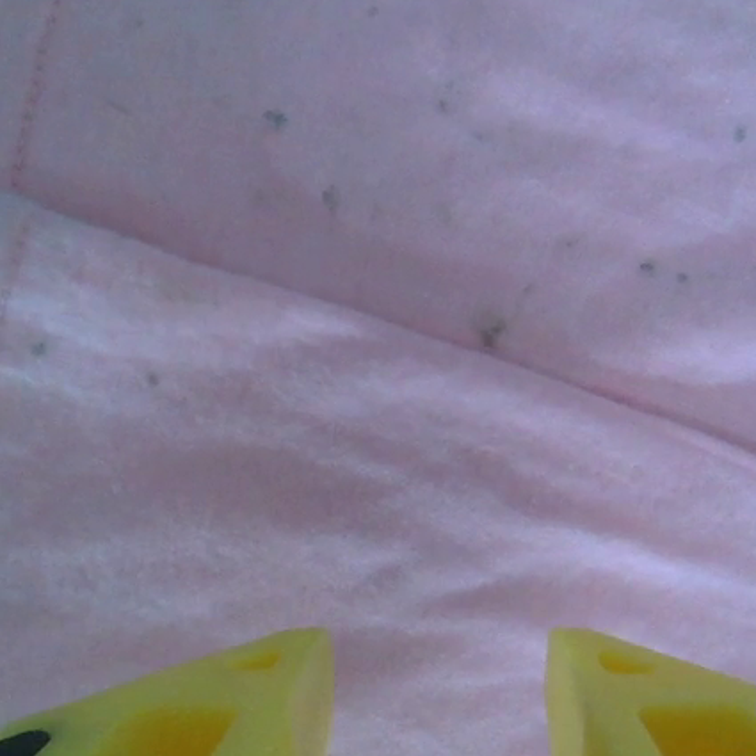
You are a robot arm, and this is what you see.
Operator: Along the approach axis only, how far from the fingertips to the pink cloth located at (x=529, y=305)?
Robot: 4.5 cm
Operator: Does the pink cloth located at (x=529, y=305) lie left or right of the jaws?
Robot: Right
